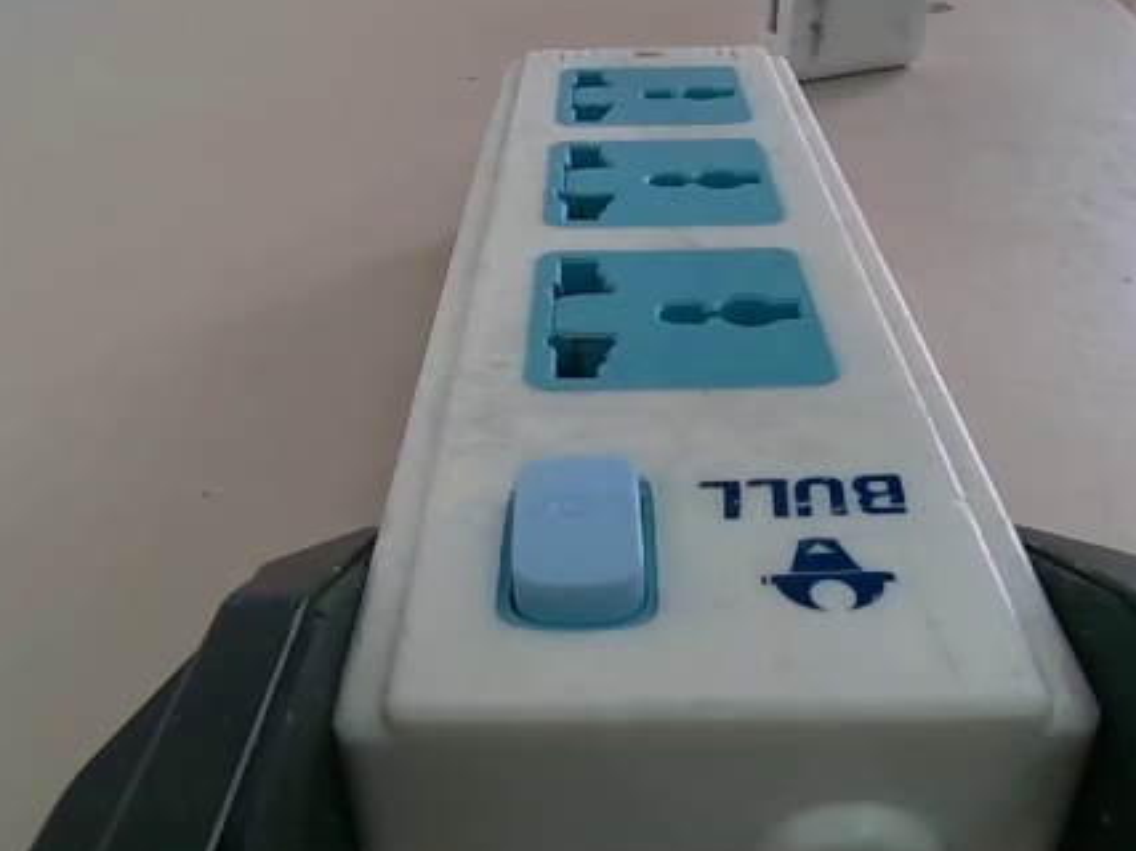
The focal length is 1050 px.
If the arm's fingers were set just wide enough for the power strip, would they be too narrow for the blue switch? no
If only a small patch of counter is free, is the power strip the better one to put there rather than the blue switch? no
